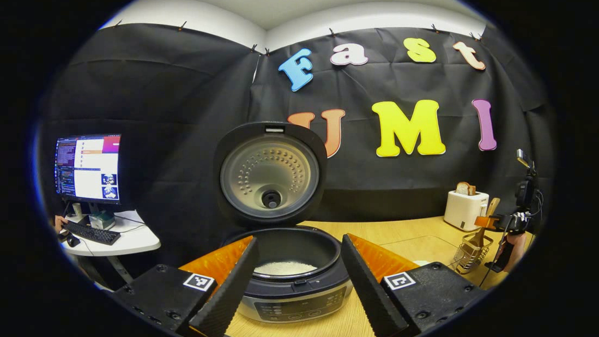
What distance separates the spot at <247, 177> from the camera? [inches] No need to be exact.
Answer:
13 in
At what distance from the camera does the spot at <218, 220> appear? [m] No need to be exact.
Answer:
0.89 m
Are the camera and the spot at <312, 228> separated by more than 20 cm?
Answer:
Yes
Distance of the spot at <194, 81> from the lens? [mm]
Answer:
720 mm
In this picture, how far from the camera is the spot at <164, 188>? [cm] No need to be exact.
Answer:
69 cm
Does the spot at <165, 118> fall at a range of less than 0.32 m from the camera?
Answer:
No
